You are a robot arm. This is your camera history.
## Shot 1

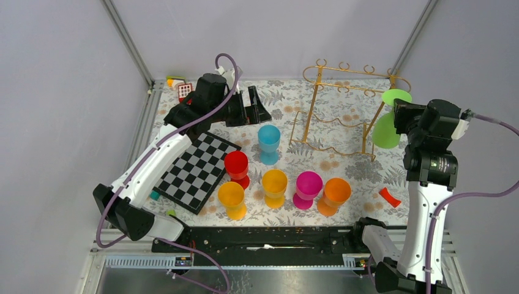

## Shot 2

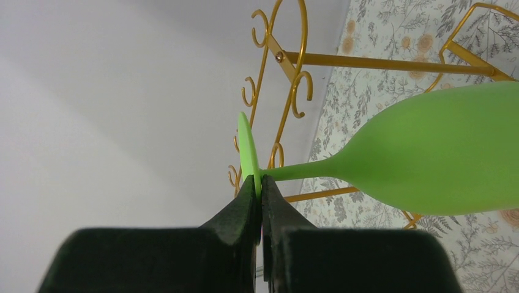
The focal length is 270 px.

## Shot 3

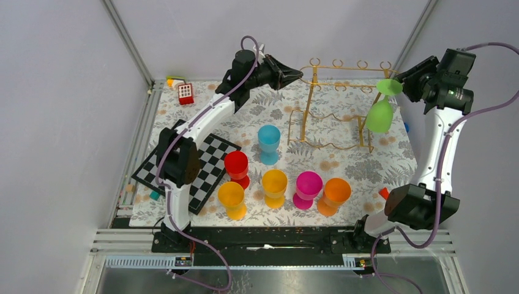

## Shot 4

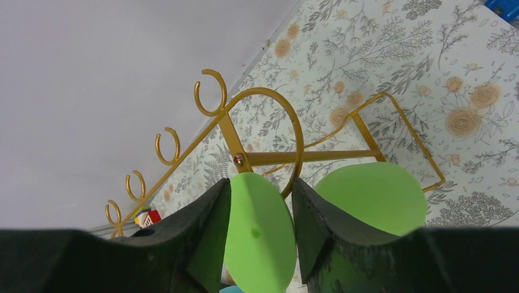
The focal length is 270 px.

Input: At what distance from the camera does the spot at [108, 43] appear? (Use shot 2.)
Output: Its depth is about 507 millimetres.
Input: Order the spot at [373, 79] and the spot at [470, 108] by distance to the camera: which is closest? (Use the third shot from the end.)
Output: That's the spot at [470, 108].
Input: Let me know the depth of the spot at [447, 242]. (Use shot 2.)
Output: It's 446 millimetres away.
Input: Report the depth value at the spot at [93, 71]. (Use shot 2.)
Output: Estimated at 523 millimetres.
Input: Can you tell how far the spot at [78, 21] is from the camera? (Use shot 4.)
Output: It's roughly 383 millimetres from the lens.
